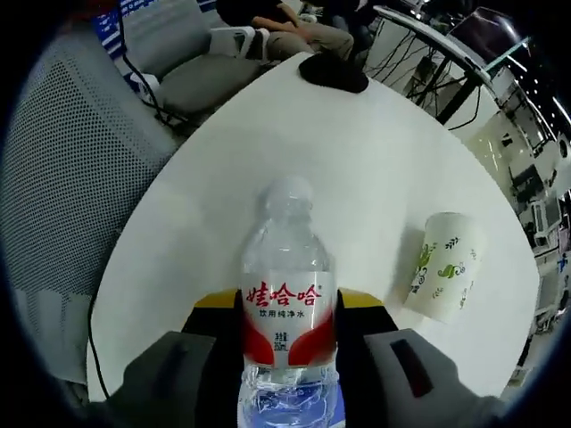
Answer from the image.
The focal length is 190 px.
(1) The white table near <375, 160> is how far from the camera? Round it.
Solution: 18 cm.
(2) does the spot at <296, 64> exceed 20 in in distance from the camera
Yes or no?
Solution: No.
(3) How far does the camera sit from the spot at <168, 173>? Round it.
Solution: 15 cm.
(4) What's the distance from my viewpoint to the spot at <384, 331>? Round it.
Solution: 6 cm.
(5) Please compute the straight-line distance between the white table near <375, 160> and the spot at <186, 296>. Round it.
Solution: 21 cm.
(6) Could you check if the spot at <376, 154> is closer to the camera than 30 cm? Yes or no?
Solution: Yes.
